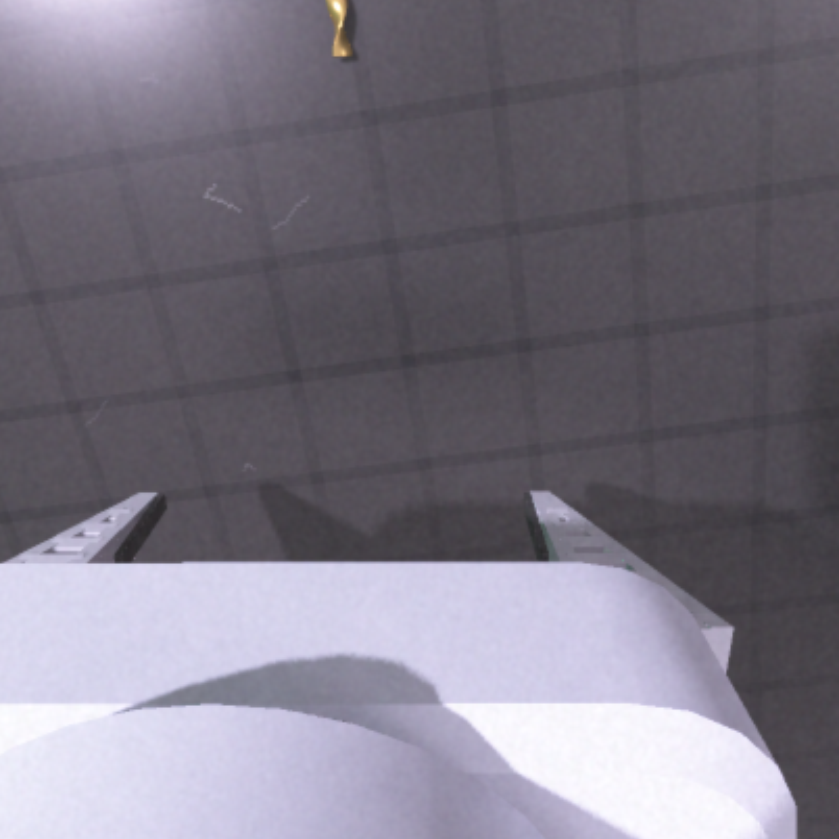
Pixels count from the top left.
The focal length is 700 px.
Quick sanity check: is pixel (837, 827) closer than 0.4m to the end effector tips?
Yes
How should the TCP move vertically in its camera image, up or down, to point straight at pixel (362, 389)? Answer in a sentence.
To line up on pixel (362, 389), the camera view shows the gripper should go up.
how far forward must the claw go to be level with pixel (362, 389)
Roughly is fine. Answer in a sentence.
Counting only the direction the gripper points, pixel (362, 389) is ahead of the jaw tips by 0.03m.
